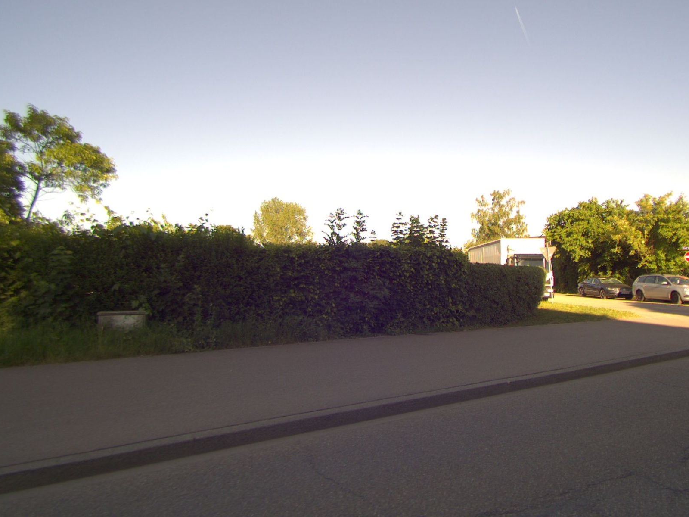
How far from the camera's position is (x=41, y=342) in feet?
23.1

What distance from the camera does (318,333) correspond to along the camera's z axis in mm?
8848

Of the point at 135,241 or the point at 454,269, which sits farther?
the point at 454,269

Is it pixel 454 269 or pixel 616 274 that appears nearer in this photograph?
pixel 454 269

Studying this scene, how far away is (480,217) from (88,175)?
50.1m

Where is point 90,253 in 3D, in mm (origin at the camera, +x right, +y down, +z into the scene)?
(-4744, -94, 8172)

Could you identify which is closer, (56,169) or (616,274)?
(56,169)

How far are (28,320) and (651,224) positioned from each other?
32.1 metres

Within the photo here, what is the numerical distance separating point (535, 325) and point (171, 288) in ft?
29.5

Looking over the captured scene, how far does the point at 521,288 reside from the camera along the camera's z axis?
12.9 metres

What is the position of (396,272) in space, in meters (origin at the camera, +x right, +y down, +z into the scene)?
(1.24, 0.32, 9.93)

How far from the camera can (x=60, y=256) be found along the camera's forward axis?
7.59 meters

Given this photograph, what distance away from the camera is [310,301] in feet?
29.9

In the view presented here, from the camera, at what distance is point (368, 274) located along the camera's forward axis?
380 inches

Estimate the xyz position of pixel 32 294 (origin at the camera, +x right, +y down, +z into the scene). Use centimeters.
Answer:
(-557, 62, 784)

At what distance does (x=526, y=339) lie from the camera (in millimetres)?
8809

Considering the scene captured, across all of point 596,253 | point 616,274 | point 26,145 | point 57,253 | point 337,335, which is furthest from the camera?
point 596,253

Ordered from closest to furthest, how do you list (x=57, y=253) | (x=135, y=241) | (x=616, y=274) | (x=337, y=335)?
(x=57, y=253), (x=135, y=241), (x=337, y=335), (x=616, y=274)

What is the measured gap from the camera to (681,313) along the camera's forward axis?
14.4 metres

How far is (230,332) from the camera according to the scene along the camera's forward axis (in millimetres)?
8365

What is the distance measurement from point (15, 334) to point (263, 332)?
4.02m

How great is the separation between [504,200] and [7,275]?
55.2m

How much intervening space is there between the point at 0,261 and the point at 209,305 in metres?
3.73
